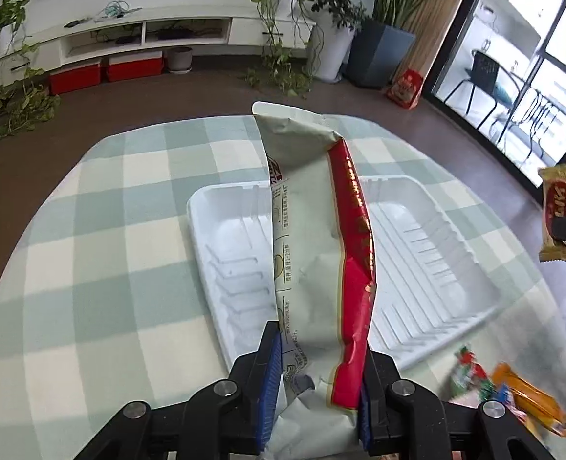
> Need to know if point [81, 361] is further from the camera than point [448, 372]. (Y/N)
N
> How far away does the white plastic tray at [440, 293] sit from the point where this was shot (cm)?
30.4 cm
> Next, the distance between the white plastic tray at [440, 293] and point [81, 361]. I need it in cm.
36.7 cm
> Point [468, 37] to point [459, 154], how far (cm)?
136.1 cm
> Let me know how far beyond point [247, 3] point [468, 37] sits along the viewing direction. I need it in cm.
46.8 cm
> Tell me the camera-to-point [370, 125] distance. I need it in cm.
54.0 cm
